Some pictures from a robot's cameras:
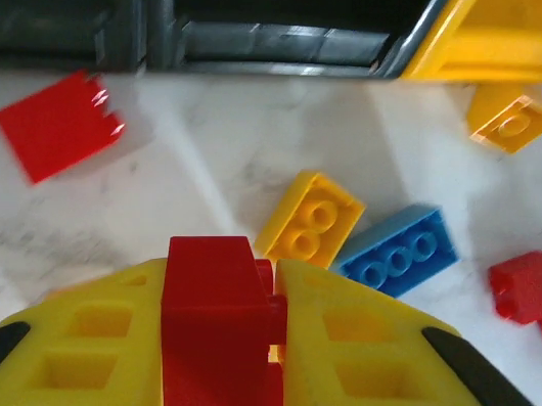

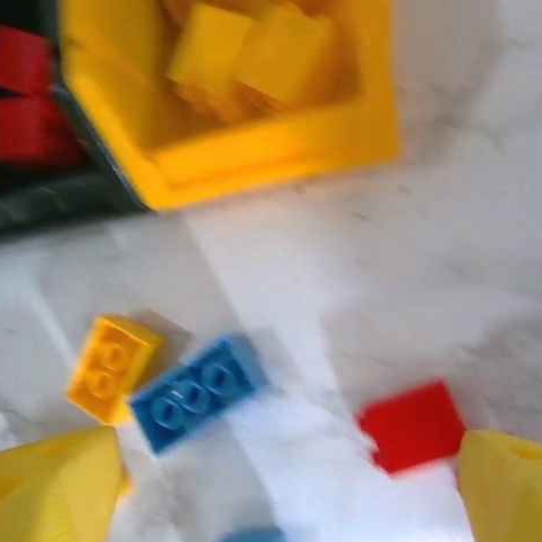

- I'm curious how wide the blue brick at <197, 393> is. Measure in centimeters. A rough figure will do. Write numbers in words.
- three centimetres
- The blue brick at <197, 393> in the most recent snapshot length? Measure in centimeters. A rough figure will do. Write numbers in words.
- seven centimetres
